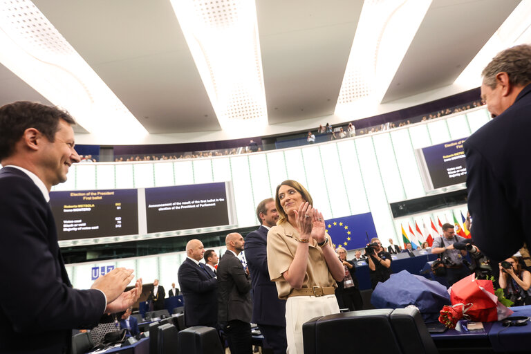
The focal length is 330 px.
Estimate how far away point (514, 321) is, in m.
1.509
